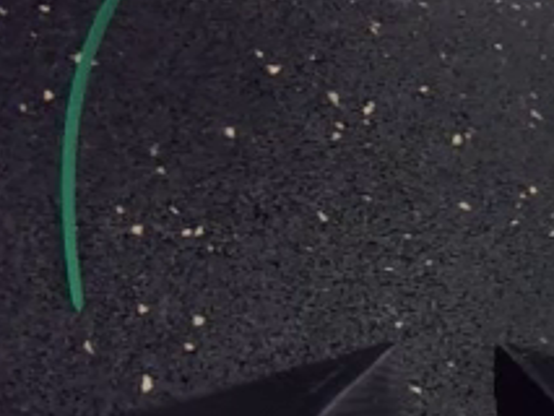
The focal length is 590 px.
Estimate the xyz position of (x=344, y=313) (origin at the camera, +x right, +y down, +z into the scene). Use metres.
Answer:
(0.028, 0.044, 0.246)

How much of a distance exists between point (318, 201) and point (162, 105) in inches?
3.18

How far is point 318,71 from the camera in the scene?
281 millimetres

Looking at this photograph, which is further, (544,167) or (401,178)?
(544,167)

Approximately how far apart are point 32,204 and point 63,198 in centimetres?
1.3

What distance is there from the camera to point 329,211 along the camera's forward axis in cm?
25.9

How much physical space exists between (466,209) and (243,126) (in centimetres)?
11.6

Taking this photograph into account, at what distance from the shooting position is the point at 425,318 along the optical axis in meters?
0.256

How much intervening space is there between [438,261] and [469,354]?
0.152 feet

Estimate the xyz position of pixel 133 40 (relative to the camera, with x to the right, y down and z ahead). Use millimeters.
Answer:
(-68, -74, 258)

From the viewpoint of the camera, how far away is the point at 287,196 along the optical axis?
0.256 metres

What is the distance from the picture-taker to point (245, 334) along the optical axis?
0.233 m

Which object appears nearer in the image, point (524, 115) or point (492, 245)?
point (492, 245)

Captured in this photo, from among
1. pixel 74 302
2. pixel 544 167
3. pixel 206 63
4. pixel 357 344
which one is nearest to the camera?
pixel 74 302

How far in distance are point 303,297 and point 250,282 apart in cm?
2.3

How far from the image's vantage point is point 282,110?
26.9 centimetres

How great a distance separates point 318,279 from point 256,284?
0.089ft

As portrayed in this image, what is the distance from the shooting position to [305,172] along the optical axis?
0.859 feet

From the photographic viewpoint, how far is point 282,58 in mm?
277

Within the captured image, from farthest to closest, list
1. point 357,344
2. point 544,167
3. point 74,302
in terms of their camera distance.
point 544,167 → point 357,344 → point 74,302

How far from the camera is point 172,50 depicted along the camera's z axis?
26.2 cm

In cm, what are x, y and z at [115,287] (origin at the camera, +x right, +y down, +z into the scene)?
(-6.4, 3.0, 22.5)

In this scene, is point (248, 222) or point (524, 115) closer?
point (248, 222)
